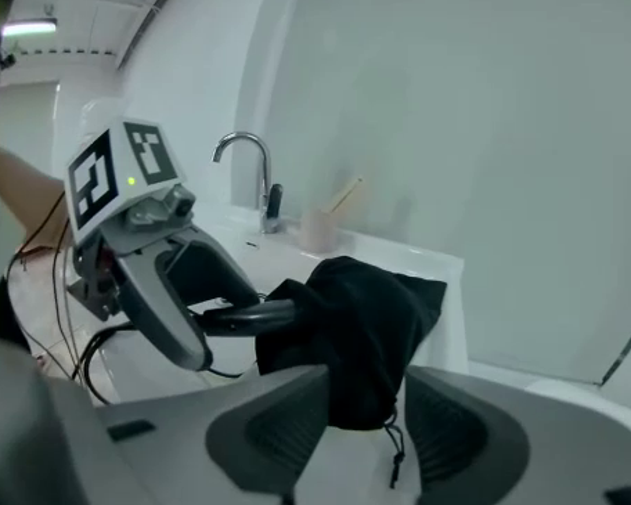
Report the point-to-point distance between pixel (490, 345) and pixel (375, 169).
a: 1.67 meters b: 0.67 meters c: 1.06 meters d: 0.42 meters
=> b
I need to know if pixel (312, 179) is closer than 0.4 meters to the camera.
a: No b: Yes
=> a
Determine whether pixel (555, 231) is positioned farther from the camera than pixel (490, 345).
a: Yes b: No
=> b
